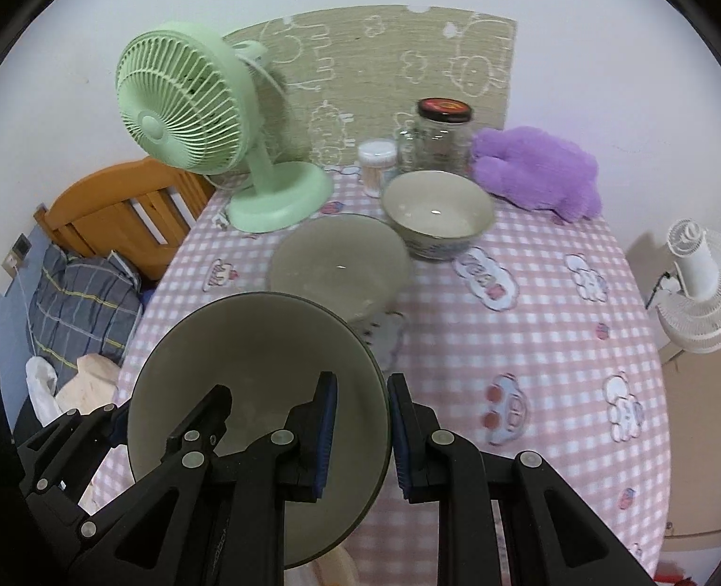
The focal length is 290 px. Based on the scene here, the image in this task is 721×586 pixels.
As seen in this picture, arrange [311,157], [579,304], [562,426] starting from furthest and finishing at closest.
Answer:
[311,157]
[579,304]
[562,426]

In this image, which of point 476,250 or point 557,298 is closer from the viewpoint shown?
point 557,298

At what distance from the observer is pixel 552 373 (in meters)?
0.239

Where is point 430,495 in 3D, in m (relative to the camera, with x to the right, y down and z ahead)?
(0.018, 0.052, 0.061)

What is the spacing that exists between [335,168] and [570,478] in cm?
54.5

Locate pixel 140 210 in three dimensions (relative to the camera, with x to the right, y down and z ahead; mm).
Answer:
(-583, -230, 589)

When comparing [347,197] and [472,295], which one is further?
[347,197]

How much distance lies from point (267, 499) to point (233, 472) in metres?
0.017

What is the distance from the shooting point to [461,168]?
1.142ft

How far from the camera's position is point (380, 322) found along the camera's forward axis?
29.4 centimetres

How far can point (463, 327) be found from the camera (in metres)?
0.281

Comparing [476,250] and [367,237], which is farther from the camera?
[476,250]

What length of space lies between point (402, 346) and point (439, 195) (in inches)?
7.38

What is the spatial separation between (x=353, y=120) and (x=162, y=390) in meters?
0.451

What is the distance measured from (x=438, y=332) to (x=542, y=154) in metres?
0.304

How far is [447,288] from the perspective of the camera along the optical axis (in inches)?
12.18

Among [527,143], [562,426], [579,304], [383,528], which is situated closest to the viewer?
[383,528]

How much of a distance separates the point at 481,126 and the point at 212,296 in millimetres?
468

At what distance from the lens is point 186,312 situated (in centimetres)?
32.6

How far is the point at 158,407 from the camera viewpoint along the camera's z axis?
11.2 cm

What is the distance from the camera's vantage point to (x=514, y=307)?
28.7cm

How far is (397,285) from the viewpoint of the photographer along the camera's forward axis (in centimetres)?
23.7

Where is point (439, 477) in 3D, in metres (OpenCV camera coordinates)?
(0.021, 0.048, 0.062)
